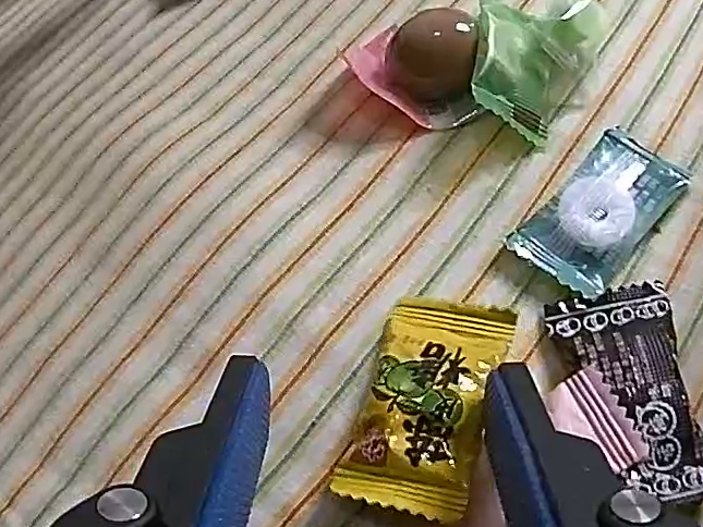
Prompt: Cropping away the lower part of the picture bit by bit, which of the yellow candy packet seen at (x=421, y=409) or the teal mint packet seen at (x=601, y=206) is the last to remain?
Response: the teal mint packet

Prompt: In a photo editor, should I drag the brown ball candy seen at (x=435, y=50) left or right to bring it horizontally closer to the teal mint packet seen at (x=601, y=206)?
Response: right

Prompt: Asked to hand over the left-hand one of the two as seen in the picture, which would you give, the yellow candy packet seen at (x=421, y=409) or the black-and-pink packet seen at (x=639, y=392)?
Response: the yellow candy packet

Prompt: To help a person at the camera spot the yellow candy packet seen at (x=421, y=409), should I tell them it's left or right of the teal mint packet seen at (x=601, y=206)?
Response: left

